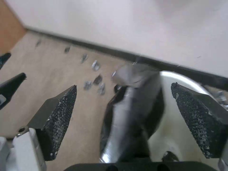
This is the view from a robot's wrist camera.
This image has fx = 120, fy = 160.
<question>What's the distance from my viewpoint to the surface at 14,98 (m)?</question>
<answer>It's about 0.782 meters away.</answer>
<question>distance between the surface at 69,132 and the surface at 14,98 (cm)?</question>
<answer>They're about 50.7 centimeters apart.</answer>
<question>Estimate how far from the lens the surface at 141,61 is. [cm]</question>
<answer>67.4 centimeters.</answer>
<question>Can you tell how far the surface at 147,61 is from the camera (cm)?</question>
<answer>Approximately 64.5 centimeters.</answer>
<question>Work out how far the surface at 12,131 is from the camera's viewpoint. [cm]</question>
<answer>64.9 centimeters or so.</answer>
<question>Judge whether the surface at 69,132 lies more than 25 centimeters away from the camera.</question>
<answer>yes</answer>
